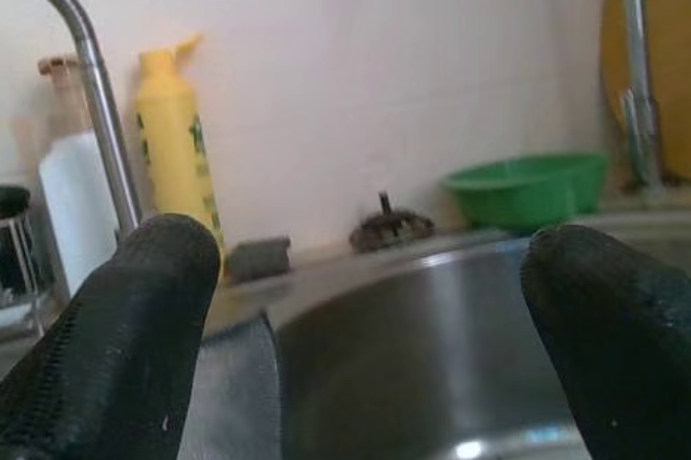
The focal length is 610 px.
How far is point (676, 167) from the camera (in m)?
0.549
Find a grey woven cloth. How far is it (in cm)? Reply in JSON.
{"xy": [233, 417], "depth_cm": 31.2}
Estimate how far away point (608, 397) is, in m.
0.078
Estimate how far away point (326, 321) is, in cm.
44.1
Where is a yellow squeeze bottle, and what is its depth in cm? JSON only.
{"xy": [176, 132], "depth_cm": 48.2}
